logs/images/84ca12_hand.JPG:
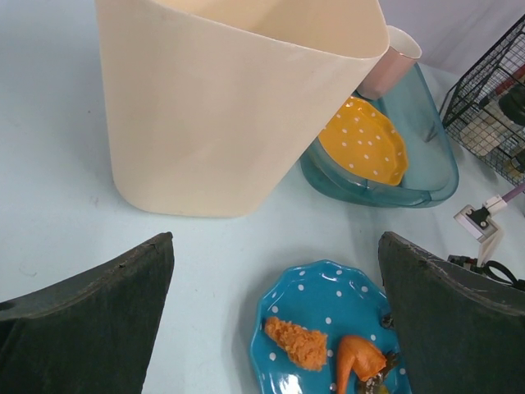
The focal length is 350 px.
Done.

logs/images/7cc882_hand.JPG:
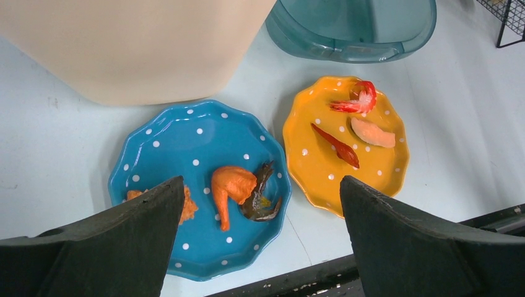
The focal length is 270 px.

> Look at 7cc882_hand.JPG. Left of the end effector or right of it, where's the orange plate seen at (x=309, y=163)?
right
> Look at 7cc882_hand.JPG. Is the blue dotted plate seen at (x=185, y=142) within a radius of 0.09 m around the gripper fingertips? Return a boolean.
false
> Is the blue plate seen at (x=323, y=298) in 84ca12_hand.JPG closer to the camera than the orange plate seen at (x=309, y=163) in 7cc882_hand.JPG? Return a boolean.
false
